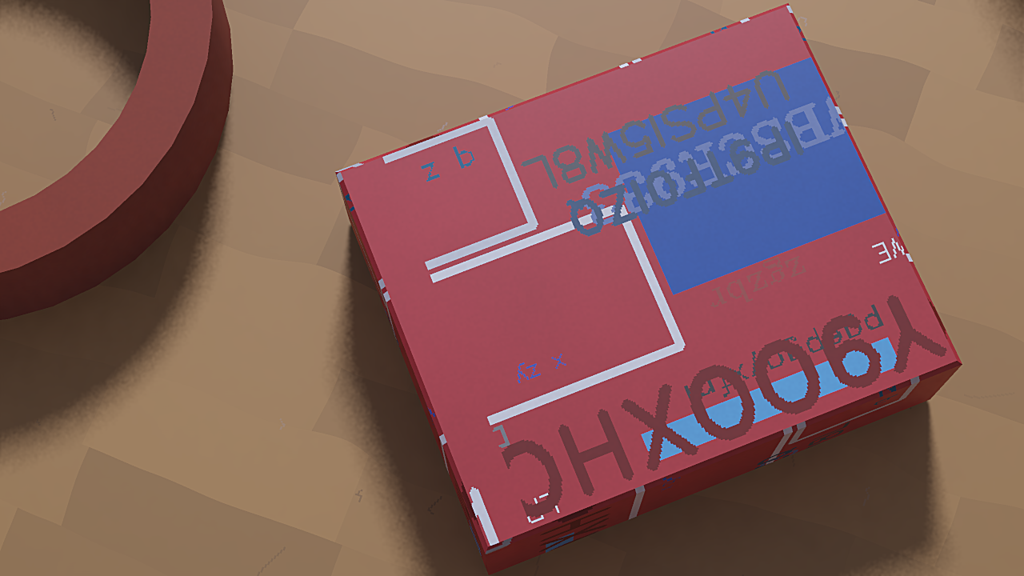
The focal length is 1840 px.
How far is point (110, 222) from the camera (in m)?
0.319
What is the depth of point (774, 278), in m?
0.309
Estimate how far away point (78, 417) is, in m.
0.332
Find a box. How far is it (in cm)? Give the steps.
Position in the image: (644, 286)
Endpoints: (410, 374), (877, 189)
Size in pixels = sqrt((877 - 410)**2 + (374 - 189)**2) = 502 px
Physical size ~ 8.5 cm
Distance = focal length * physical size / size in pixels = 1840 * 8.5 / 502 = 31.2 cm
